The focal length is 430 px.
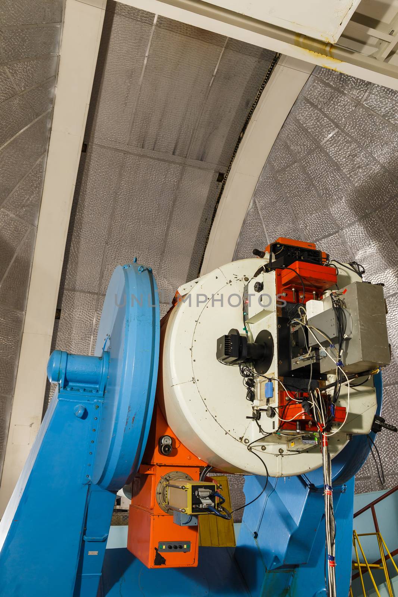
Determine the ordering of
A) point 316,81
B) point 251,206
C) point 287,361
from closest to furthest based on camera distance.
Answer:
1. point 287,361
2. point 316,81
3. point 251,206

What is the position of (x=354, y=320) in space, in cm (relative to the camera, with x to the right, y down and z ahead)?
(53, 7, 147)

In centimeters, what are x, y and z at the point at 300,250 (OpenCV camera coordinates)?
(45, -21, 195)

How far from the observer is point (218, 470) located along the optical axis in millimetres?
2033

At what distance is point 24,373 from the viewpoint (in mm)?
4367

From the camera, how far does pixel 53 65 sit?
12.4 ft

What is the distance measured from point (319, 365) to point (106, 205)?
339 centimetres

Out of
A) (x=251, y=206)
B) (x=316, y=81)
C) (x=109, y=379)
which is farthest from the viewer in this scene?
(x=251, y=206)

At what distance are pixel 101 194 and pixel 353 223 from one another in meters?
2.48

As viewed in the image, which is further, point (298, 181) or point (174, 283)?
point (174, 283)

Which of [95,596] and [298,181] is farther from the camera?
[298,181]

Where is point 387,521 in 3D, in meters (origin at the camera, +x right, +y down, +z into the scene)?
(1.61, 1.90, 3.71)

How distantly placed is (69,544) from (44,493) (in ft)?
0.81

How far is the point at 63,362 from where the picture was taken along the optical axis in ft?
6.86

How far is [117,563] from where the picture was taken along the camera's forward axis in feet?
7.11

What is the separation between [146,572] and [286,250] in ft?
5.59

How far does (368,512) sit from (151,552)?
9.33 ft

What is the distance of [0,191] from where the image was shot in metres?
3.97

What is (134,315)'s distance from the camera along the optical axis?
1.93m

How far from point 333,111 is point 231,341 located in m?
2.76

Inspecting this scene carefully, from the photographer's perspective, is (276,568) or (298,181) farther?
(298,181)

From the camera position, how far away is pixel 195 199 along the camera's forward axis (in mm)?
4715

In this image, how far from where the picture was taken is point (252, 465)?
1.76 metres
